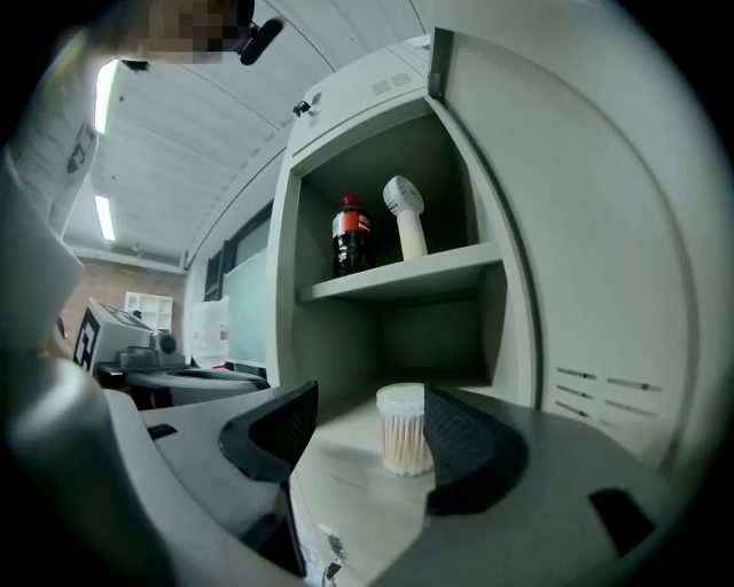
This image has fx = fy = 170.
What's the depth to the spot at column 388, row 148? Report lengths in inches. Round it.
10
How far is the spot at column 473, row 212 from where the picture was taken? Report lengths in inches. Round it.
10
Which of the spot at column 252, row 208 and the spot at column 507, row 333 is at the greater distance from the camera?
spot at column 252, row 208
delta depth the spot at column 262, row 182 vs the spot at column 353, row 321? Report lengths in inches. Round it.
44
I want to know how far the spot at column 346, row 433 is from the camera. Report lengths in inches. Round it.
8
